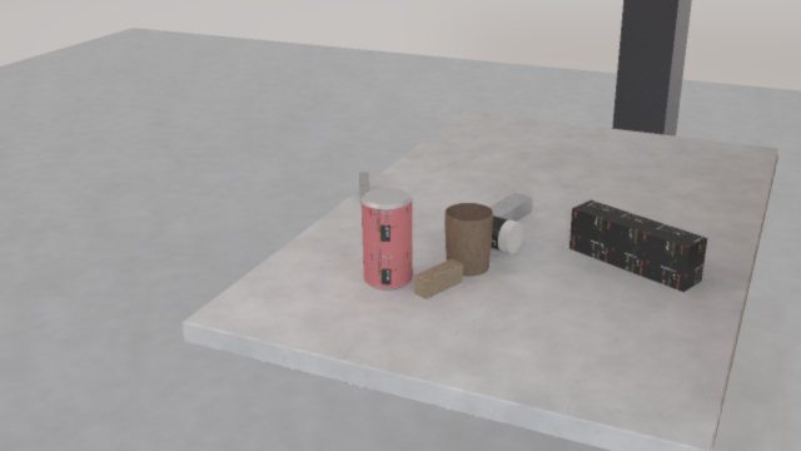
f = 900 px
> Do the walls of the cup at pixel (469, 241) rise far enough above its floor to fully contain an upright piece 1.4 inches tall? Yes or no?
Yes.
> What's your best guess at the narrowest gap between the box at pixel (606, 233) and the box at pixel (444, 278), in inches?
7.4
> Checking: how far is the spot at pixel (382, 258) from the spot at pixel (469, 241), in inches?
4.8
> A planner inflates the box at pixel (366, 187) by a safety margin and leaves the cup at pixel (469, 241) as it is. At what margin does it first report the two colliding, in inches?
9.7
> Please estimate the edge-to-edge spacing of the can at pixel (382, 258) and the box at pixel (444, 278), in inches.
0.8
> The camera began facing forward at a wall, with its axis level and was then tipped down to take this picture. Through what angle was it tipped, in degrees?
24
